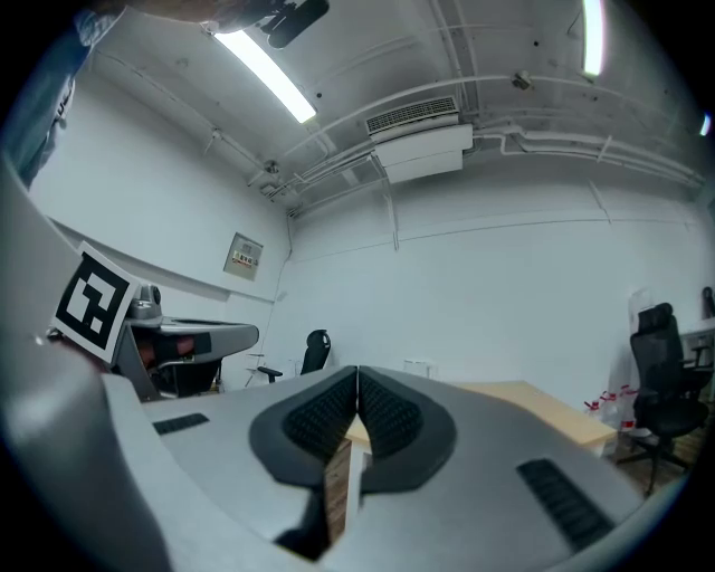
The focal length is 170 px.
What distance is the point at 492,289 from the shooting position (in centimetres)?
119.5

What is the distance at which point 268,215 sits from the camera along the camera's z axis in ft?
7.277

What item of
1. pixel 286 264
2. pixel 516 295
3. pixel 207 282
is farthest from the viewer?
pixel 286 264

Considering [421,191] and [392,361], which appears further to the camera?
[421,191]

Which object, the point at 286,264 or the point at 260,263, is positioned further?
the point at 286,264

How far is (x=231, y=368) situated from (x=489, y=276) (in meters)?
2.952

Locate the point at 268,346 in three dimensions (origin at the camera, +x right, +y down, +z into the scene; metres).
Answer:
(-1.303, 0.888, 2.189)

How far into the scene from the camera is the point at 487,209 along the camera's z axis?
1364 mm

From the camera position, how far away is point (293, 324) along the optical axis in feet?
6.818

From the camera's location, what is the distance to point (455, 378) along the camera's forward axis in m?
1.147

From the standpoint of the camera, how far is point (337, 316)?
5.912 ft

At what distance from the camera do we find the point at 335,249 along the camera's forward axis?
82.51 inches

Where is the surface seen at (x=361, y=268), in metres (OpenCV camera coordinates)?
(0.025, -0.183, 1.838)

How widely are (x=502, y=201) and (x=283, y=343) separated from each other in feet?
10.002

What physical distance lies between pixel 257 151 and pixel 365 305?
7.437ft

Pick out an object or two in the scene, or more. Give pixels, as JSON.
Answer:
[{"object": "table", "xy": [536, 402]}]

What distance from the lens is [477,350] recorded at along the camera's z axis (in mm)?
1132

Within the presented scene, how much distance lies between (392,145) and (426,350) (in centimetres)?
188.1
